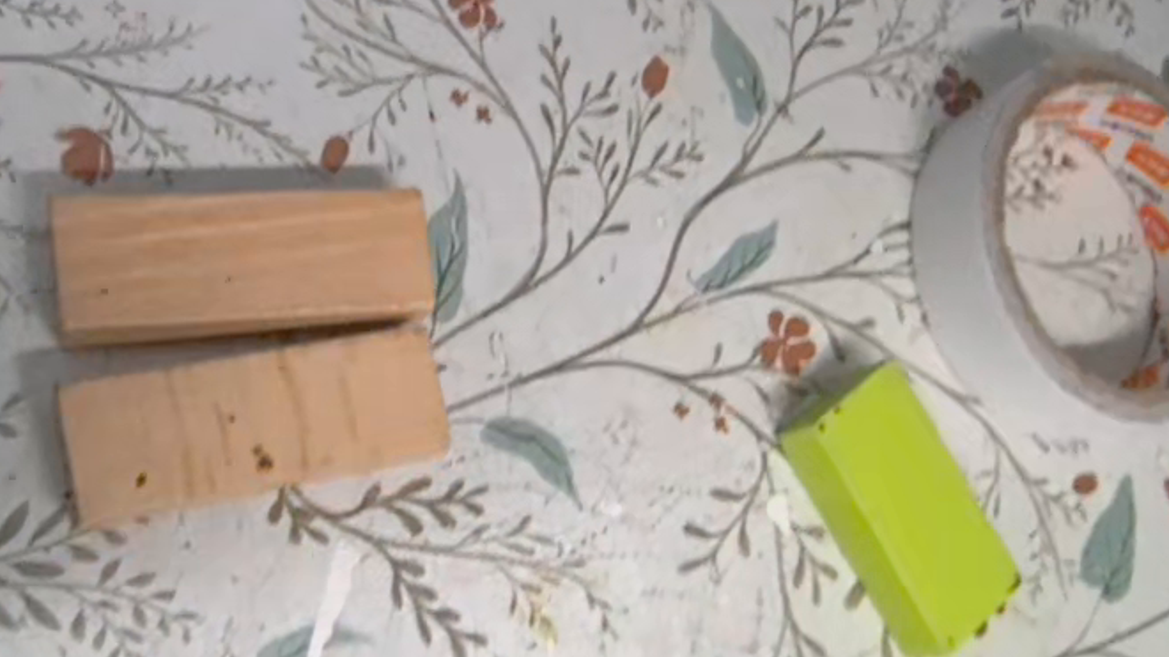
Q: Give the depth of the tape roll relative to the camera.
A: ~329 mm
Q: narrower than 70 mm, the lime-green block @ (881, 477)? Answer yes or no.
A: Yes
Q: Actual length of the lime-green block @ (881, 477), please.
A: ~61 mm
